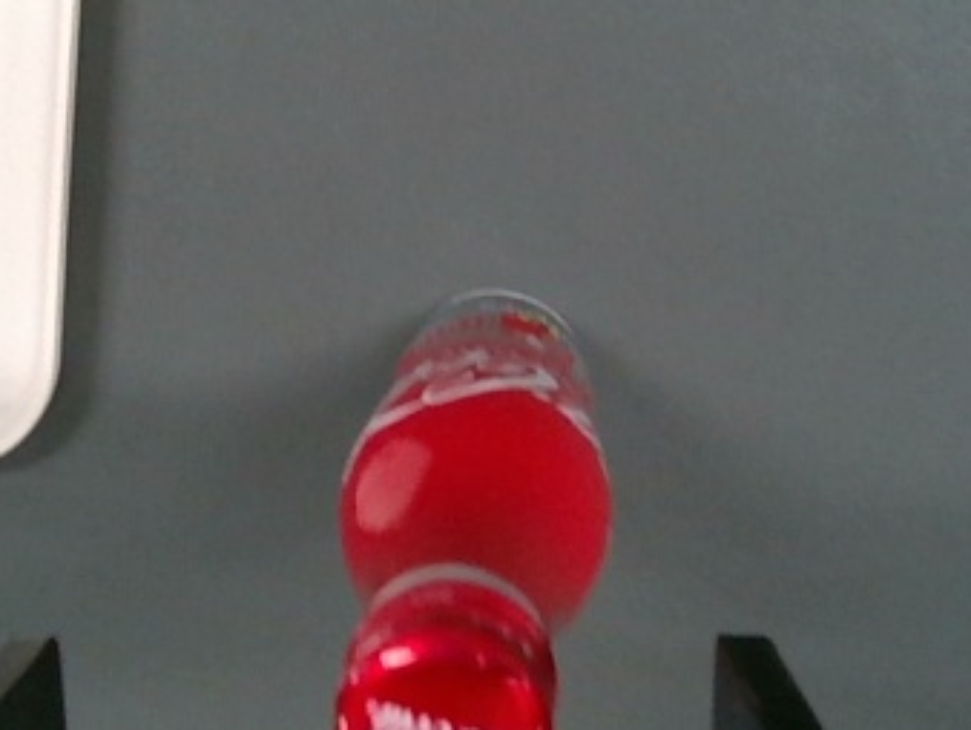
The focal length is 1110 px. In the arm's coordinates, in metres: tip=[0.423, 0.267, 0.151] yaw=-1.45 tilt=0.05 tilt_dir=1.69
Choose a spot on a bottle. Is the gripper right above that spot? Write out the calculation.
Bottle: at (475, 507)
Where the gripper would land: (377, 657)
Error right in the image ≈ 0.013 m
Error up in the image ≈ 0.009 m
Image right, in the arm's axes = (cos(yaw), sin(yaw)) = (cos(-1.45), sin(-1.45)) = (0.121, -0.993)
Image up, in the arm's axes = (-sin(yaw), cos(yaw)) = (0.993, 0.121)
Move = error right × image right + error up × image up = 0.013 × (0.121, -0.993) + 0.009 × (0.993, 0.121) = (0.011, -0.012) m
New position = tip + move = (0.423, 0.267) + (0.011, -0.012) = (0.434, 0.255) m
Length of the move = √(0.011² + (-0.012)²) = 0.016 m
Lined up (within 0.02 m)? 0.016 < 0.02, so yes
